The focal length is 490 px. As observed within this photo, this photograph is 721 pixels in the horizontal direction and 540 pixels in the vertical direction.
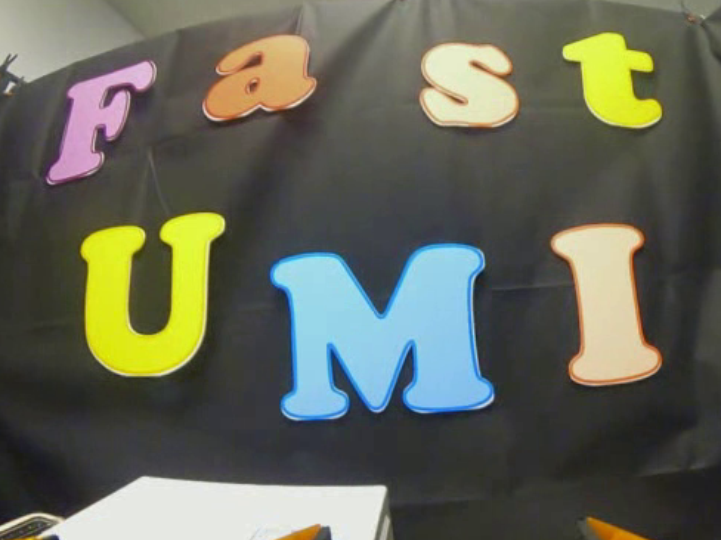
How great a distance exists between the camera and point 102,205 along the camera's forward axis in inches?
32.95

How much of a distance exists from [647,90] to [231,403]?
1034 millimetres

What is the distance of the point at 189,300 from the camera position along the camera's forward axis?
0.774 m

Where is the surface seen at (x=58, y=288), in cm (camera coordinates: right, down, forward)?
(-61.3, 1.5, 80.9)

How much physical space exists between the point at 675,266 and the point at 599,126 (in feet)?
1.087

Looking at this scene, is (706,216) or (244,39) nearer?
(706,216)

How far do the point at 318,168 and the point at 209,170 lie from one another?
0.206 meters

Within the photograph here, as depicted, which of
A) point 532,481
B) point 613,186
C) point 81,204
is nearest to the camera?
point 532,481

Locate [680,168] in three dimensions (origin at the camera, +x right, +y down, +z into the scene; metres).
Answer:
(0.577, -0.240, 0.717)

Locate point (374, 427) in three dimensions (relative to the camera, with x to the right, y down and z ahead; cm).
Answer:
(1.7, 28.0, 70.7)

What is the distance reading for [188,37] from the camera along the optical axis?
0.906 m

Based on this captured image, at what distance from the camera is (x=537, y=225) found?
2.444 feet

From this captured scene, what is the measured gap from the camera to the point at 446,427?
0.692m

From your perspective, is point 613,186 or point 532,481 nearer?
point 532,481

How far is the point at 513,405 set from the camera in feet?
2.247

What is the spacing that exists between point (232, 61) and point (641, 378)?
103.5cm

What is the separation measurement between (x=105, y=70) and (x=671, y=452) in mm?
1482

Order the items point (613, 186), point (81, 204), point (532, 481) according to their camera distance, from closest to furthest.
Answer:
point (532, 481) < point (613, 186) < point (81, 204)

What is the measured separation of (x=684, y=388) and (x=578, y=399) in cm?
19.9

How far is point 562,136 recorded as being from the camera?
2.540 ft

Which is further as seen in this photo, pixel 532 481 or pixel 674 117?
pixel 674 117

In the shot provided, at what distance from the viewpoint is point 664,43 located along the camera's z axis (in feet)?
2.570

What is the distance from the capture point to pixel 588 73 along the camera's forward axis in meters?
0.793
